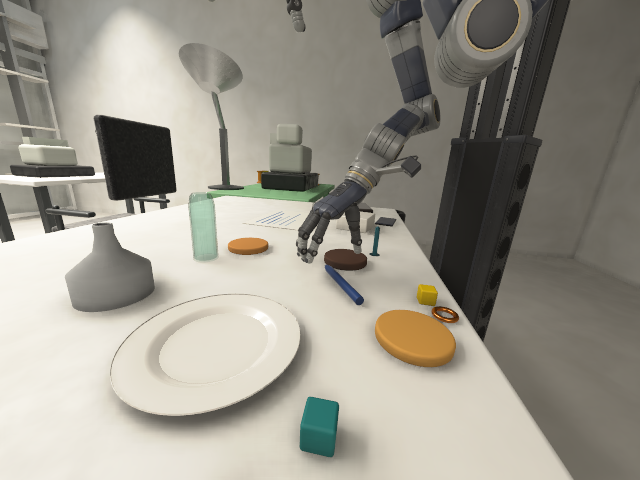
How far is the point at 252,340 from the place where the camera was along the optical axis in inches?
12.24

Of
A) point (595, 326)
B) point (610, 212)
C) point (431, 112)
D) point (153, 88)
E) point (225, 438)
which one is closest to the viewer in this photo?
point (225, 438)

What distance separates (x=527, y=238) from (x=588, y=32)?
2140mm

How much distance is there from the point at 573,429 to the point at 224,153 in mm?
2348

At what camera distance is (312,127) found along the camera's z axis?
3198mm

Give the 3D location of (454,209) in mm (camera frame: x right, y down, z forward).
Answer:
(360, -82, 673)

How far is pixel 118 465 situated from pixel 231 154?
3720 millimetres

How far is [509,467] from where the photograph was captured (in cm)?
19.6

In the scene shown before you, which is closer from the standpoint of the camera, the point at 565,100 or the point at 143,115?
the point at 565,100

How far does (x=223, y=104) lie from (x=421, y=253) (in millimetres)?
3553

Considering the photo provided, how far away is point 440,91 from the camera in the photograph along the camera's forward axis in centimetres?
285.3

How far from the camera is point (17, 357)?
273 mm

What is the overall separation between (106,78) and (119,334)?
4.795m

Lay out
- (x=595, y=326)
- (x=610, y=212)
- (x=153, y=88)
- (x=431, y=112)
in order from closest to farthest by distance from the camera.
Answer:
(x=431, y=112) < (x=595, y=326) < (x=610, y=212) < (x=153, y=88)

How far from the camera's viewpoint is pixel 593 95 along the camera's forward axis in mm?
2629

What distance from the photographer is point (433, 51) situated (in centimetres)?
276.2

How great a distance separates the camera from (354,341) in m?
0.327

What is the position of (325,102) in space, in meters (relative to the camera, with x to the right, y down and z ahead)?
(0.068, -1.692, 3.091)

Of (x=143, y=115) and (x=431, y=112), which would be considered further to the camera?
(x=143, y=115)

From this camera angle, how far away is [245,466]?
187mm

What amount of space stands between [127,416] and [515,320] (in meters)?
2.171

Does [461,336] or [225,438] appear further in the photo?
[461,336]

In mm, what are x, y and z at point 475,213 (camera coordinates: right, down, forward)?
(391, -67, 632)
